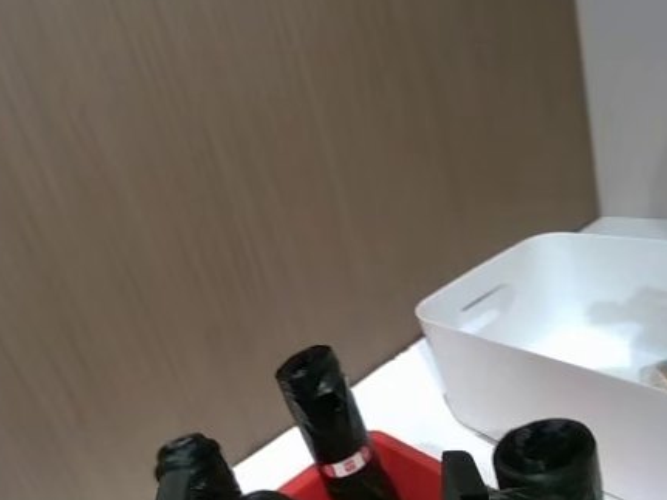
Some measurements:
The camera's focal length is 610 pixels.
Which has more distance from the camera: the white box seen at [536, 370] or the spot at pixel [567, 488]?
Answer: the white box seen at [536, 370]
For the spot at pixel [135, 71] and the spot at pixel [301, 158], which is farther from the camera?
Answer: the spot at pixel [301, 158]
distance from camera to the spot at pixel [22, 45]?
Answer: 44.5 centimetres
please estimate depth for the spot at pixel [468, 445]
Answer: 53.1 centimetres
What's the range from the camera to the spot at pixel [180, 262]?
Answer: 53.8 centimetres
